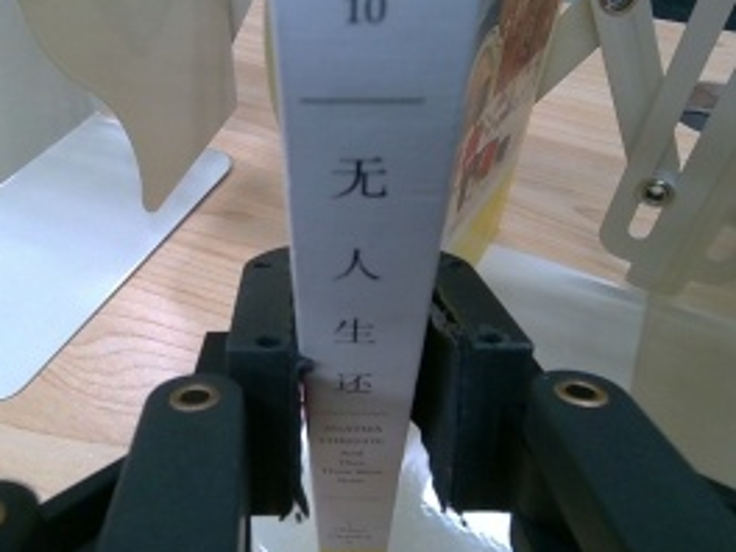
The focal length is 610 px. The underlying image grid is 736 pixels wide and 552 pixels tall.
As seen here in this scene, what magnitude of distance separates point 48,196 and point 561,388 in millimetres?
231

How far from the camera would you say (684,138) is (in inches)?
11.14

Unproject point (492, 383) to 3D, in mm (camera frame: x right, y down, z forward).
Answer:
(15, 13, 76)

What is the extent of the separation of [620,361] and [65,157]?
0.23m

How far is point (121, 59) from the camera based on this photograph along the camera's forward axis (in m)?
0.17

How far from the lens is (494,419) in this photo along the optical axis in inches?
3.04

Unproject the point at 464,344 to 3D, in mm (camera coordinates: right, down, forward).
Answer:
(11, 8, 76)

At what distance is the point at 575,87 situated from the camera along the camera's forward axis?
1.015 feet

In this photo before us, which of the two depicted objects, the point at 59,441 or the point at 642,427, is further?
the point at 59,441

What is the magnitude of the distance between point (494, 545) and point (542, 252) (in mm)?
111

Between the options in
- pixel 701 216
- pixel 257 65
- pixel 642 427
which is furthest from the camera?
pixel 257 65

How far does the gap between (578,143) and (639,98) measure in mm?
99

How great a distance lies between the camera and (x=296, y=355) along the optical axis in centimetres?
7.5

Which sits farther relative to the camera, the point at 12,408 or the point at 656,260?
the point at 656,260

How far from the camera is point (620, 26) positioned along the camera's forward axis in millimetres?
170

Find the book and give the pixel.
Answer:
[363,241]

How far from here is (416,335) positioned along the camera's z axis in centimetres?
7.3

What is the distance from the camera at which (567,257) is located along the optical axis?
0.760 feet
